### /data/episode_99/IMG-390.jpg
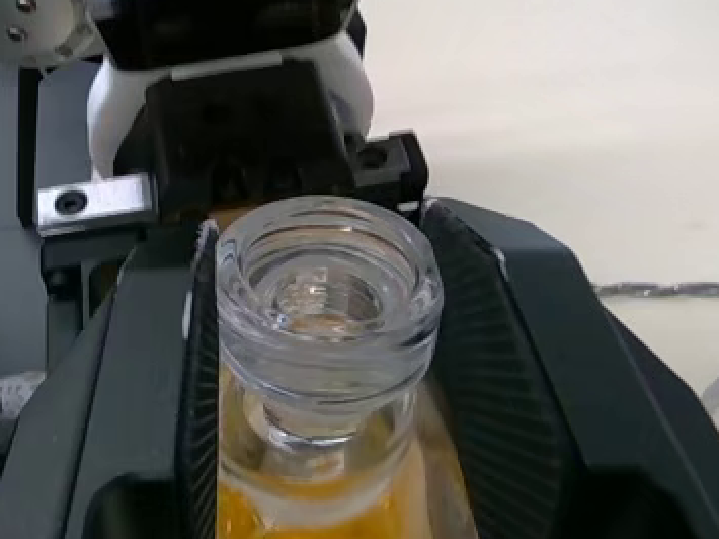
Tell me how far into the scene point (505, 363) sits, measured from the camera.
roughly 7.4cm
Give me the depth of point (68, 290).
roughly 12.7cm
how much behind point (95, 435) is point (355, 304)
roughly 3.1cm
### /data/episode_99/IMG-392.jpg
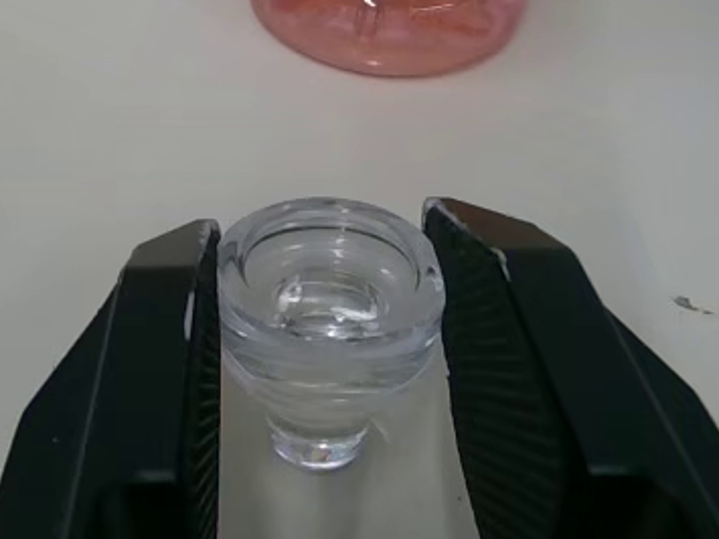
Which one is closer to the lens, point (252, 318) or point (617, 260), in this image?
point (252, 318)
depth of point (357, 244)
roughly 9.9cm
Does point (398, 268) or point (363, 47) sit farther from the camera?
point (363, 47)
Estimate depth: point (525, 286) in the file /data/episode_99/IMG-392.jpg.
roughly 7.6cm
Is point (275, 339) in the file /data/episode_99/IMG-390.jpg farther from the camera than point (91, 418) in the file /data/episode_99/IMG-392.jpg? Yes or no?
yes
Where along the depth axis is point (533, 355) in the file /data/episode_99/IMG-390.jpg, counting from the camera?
roughly 7.0cm
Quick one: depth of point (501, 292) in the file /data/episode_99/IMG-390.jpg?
roughly 7.5cm
